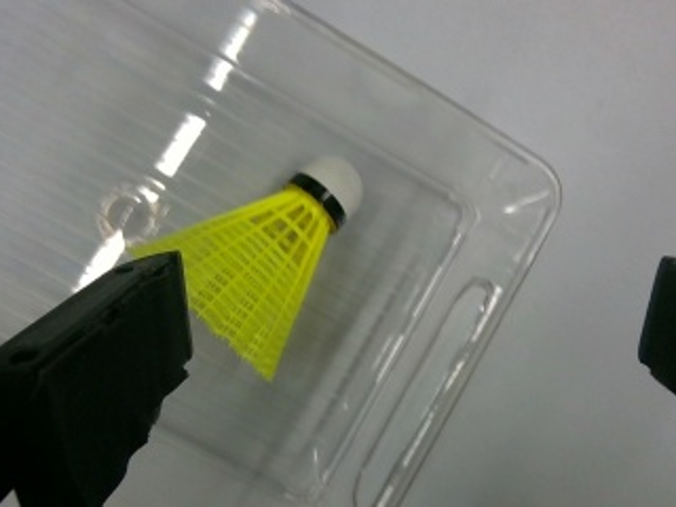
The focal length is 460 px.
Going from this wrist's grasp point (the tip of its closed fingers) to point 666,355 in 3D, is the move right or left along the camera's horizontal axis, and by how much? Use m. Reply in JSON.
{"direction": "right", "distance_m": 0.042}

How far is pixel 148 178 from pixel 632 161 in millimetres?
211

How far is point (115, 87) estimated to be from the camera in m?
0.19

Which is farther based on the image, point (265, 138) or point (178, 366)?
point (265, 138)

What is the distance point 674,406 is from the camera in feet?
0.67

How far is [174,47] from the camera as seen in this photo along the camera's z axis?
189mm

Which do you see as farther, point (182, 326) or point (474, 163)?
point (474, 163)

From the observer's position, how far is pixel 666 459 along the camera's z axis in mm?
206

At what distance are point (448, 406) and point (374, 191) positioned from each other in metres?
0.10

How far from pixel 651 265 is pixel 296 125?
0.569ft

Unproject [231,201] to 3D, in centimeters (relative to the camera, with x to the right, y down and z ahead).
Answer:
(-4.3, -2.1, 19.1)

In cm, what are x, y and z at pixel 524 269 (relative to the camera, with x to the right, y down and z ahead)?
(8.4, 0.7, 19.9)

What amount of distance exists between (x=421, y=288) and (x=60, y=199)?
15.1 cm

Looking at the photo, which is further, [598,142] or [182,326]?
[598,142]

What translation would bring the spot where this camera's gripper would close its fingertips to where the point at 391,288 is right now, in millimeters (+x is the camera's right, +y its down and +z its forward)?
(5, 9, 85)

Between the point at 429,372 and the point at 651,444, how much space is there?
0.12 meters

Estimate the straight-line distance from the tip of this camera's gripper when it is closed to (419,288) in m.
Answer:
0.09

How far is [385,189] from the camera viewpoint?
0.19 metres

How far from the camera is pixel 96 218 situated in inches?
7.42

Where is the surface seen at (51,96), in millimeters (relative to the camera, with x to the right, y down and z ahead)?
(-113, -62, 187)

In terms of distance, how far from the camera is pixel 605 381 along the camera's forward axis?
203 mm

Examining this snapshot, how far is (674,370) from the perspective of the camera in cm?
7.8

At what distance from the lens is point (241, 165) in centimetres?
19.1

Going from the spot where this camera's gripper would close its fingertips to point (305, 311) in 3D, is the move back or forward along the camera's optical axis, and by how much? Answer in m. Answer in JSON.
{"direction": "forward", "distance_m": 0.083}

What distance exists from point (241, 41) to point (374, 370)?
149 millimetres
